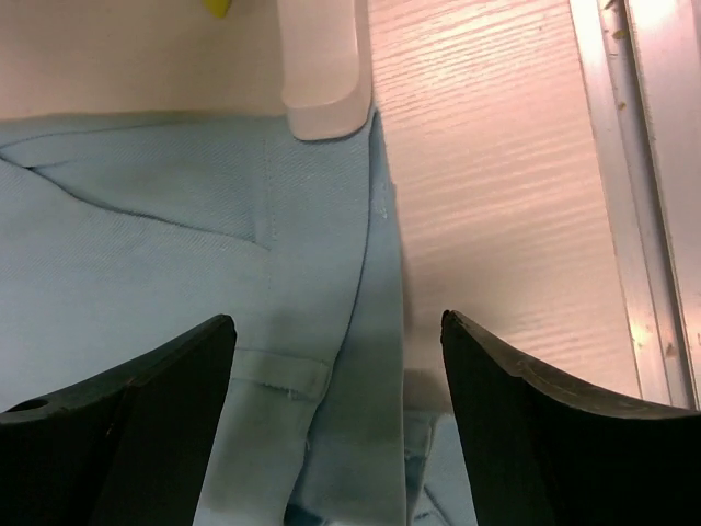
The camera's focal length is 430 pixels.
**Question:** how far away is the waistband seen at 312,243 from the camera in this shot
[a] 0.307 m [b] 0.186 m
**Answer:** b

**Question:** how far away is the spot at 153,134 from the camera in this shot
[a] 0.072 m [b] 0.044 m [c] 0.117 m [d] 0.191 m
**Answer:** d

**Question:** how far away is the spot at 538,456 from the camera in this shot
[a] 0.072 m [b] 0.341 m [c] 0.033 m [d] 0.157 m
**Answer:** a

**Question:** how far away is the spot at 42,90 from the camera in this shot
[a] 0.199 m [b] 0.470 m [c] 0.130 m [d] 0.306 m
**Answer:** a

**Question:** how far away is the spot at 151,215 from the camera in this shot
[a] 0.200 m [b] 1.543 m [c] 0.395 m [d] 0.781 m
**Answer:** a

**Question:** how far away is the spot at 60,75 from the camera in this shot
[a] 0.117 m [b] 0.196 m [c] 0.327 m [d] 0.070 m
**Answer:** b

